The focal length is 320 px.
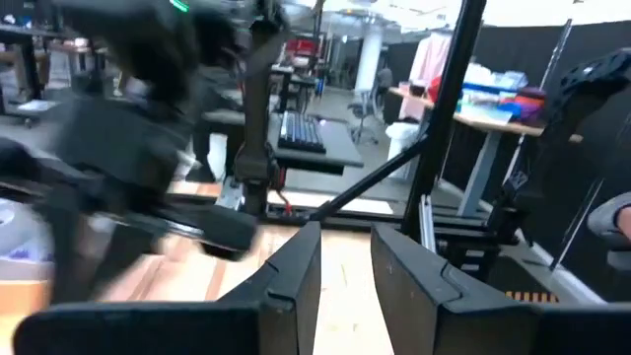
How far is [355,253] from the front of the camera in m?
0.637

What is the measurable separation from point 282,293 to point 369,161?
3.617 m

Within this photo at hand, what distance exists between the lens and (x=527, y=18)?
284.6 centimetres

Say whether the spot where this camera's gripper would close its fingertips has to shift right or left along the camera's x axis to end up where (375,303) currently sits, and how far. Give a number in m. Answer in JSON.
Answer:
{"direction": "right", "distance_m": 0.082}

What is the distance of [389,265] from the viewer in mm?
85

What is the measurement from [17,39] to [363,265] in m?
4.386

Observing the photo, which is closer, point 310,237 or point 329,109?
point 310,237

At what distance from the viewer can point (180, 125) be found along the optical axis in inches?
8.68

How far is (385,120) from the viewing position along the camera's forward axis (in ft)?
15.422

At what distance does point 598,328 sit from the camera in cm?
3.5

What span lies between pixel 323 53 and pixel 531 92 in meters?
3.055

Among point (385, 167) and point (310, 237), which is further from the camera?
point (385, 167)

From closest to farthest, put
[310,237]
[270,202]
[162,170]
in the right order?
[310,237], [162,170], [270,202]

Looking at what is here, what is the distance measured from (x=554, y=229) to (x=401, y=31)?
10.782 ft

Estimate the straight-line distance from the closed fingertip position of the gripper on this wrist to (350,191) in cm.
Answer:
58.2

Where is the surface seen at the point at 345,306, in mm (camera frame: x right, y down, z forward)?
(43, 197, 499)

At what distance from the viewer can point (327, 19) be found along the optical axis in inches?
173.28

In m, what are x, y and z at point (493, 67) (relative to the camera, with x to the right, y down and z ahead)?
(1.730, -1.115, 3.130)

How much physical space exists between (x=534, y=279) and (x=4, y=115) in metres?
5.053

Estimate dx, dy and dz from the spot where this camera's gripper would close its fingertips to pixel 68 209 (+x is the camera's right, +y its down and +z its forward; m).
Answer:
(-0.151, -0.003, 0.069)

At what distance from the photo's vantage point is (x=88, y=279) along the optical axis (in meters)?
0.186

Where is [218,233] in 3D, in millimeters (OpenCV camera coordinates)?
(-63, 34, 203)

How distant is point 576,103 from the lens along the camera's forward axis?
55.8 centimetres

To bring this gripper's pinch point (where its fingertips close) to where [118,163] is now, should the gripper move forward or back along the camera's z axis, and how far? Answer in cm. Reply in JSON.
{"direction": "forward", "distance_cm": 6.3}

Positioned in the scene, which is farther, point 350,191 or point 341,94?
point 341,94

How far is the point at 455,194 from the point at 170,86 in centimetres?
338.5

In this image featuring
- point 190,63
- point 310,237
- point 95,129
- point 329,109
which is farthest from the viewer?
point 329,109
